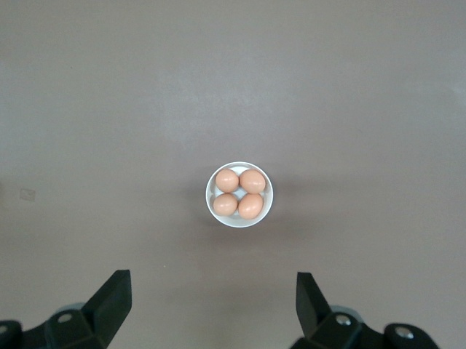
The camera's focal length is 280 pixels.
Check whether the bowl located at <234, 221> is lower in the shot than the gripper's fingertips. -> No.
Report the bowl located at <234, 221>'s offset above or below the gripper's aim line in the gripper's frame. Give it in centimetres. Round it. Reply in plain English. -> For the arm to point straight at the bowl located at <234, 221>, its up/down shift in the gripper's frame is 6cm down.
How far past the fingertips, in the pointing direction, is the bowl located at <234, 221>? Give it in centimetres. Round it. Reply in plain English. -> The bowl located at <234, 221> lies ahead of the gripper tips, along the gripper axis, by 35cm.
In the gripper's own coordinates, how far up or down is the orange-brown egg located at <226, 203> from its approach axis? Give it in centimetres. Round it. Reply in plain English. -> In gripper coordinates, the vertical correction needed to align with the orange-brown egg located at <226, 203> is 3cm down.
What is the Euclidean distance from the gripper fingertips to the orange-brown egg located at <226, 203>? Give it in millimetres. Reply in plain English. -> Measured at the fingertips, my distance to the orange-brown egg located at <226, 203> is 340mm.
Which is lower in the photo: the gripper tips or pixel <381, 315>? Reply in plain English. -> Pixel <381, 315> is lower in the photo.
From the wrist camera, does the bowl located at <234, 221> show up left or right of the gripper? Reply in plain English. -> Horizontally, the bowl located at <234, 221> is offset from the gripper to the right.
